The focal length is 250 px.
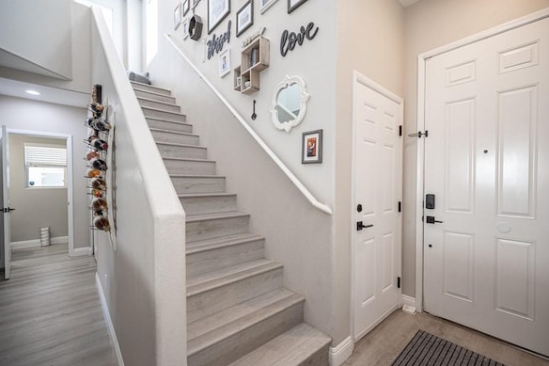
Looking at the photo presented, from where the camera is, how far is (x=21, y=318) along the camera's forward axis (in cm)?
237

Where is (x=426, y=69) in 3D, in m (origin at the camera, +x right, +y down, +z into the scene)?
(1.43, -1.07, 2.28)

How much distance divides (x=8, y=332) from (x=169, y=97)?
10.6 ft

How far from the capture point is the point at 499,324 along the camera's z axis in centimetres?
187

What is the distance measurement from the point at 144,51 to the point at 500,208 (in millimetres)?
6894

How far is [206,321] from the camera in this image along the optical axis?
1.57 m

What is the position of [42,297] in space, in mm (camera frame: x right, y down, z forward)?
(-2549, 1268, 2783)

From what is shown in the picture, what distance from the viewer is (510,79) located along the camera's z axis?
72.2 inches

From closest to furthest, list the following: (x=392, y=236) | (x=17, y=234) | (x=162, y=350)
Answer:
(x=162, y=350)
(x=392, y=236)
(x=17, y=234)

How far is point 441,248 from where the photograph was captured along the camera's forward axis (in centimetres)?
217

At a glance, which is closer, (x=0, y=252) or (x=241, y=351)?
(x=241, y=351)

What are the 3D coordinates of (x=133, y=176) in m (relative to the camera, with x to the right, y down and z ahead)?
(-0.66, -0.03, 1.18)

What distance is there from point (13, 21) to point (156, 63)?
210 cm

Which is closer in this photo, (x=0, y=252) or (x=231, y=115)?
(x=231, y=115)

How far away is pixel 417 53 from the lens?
232 cm

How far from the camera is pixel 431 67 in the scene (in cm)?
225

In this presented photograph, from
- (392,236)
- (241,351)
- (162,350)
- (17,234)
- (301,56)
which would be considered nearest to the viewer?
(162,350)

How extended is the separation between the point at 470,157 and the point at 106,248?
3.22 m

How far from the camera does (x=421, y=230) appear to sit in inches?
89.6

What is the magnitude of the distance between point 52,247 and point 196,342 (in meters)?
5.25

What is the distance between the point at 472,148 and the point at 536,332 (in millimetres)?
1431

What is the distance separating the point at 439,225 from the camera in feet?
7.15
